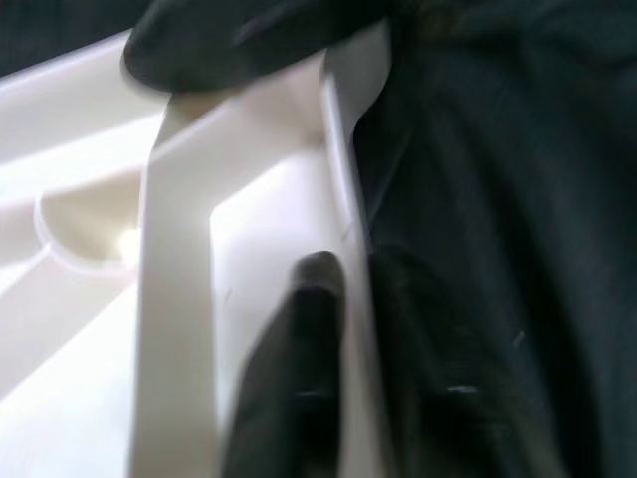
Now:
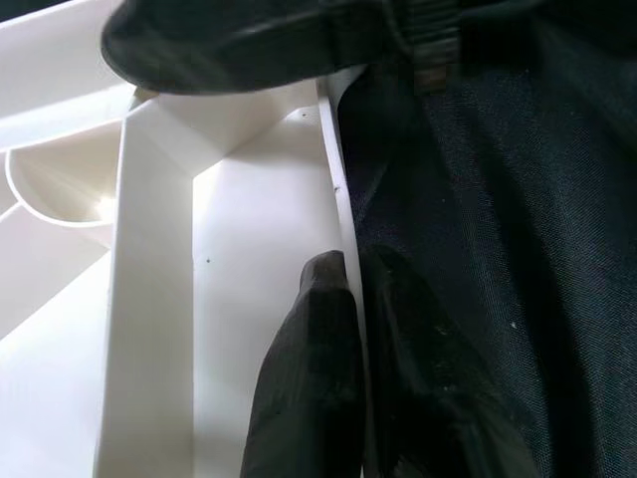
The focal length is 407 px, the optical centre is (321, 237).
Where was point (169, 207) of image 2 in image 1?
[188, 235]
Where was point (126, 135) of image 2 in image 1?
[146, 169]
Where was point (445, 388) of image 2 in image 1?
on the gripper
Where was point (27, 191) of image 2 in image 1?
[54, 224]
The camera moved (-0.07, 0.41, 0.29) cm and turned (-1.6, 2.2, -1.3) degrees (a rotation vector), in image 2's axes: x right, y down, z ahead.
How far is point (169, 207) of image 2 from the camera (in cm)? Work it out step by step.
Same point in image 1: (188, 235)
Lens distortion: small
Corrected for the turn = (188, 235) rotated by (1.6, -2.2, 1.3) degrees = (171, 220)
Parallax in y = 220 - 207 = 13 px
Pixels from centre = 220 - 237 = -17 px
Depth = (focal length · move down - pixels from centre · move ahead) / parallax = (407 · 0.41 - (-17) · 0.29) / 13 = (166.87 - (-4.93)) / 13 = 171.8 / 13 = 13.2 cm
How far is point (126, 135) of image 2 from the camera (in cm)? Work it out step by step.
Same point in image 1: (146, 169)
Lens distortion: small
Corrected for the turn = (146, 169) rotated by (1.6, -2.2, 1.3) degrees = (128, 152)
Parallax in y = 152 - 135 = 17 px
Pixels from centre = 152 - 237 = -85 px
Depth = (focal length · move down - pixels from centre · move ahead) / parallax = (407 · 0.41 - (-85) · 0.29) / 17 = (166.87 - (-24.65)) / 17 = 191.52 / 17 = 11.3 cm
